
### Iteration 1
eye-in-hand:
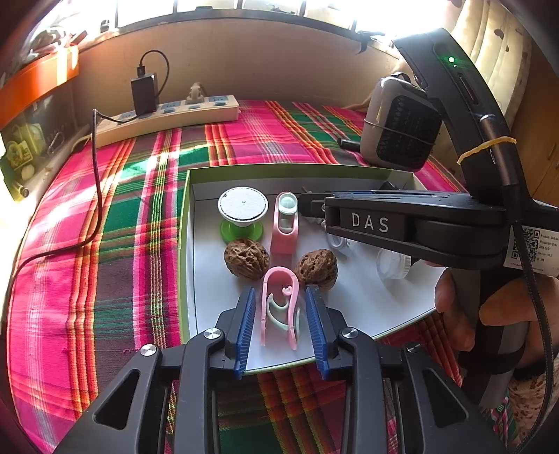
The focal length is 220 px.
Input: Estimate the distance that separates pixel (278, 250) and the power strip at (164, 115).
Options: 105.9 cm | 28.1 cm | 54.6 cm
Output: 28.1 cm
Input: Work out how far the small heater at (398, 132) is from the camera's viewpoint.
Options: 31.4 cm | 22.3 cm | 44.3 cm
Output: 22.3 cm

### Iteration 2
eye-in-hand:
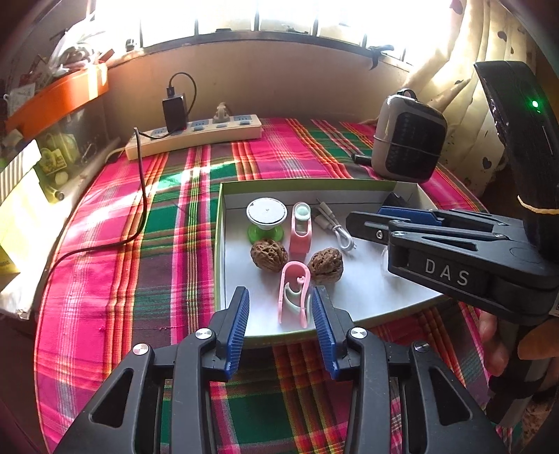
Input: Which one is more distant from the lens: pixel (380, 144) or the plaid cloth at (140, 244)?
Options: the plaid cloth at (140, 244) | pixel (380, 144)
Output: pixel (380, 144)
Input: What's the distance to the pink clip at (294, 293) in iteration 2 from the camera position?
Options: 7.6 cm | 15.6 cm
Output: 15.6 cm
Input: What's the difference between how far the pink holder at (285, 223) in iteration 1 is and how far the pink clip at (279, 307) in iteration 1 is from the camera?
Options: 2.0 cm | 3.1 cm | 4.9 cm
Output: 3.1 cm
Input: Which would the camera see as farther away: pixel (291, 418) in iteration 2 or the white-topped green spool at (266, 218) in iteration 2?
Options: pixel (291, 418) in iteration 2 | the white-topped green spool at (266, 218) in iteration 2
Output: the white-topped green spool at (266, 218) in iteration 2
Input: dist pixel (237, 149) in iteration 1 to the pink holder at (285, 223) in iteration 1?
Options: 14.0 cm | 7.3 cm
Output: 14.0 cm
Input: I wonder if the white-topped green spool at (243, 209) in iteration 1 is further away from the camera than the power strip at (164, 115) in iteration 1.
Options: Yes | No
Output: No
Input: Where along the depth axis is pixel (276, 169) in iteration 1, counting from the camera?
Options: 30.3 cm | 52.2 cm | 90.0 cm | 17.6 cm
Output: 17.6 cm
